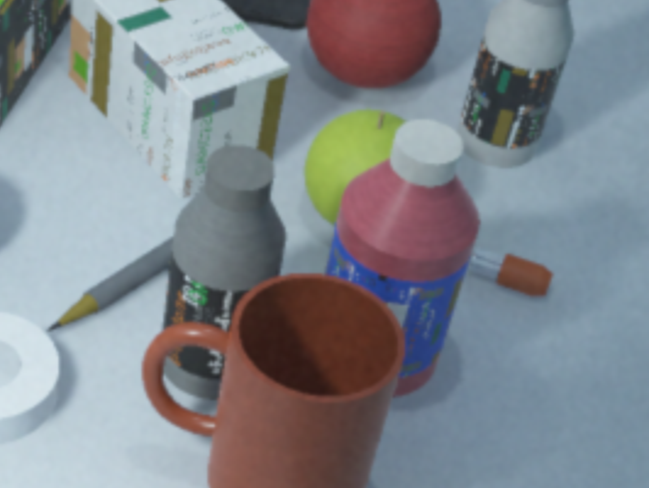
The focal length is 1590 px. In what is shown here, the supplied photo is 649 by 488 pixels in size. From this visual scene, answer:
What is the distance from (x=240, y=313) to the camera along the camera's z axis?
674mm

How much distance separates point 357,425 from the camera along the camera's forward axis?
2.179 feet

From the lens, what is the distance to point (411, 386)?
786 millimetres

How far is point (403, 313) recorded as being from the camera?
0.744m

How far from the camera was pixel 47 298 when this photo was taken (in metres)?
0.798

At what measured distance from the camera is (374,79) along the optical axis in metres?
0.928

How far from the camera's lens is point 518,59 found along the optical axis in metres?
0.874

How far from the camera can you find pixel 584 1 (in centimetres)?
105.9

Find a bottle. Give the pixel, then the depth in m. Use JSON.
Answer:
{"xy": [411, 240], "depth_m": 0.718}
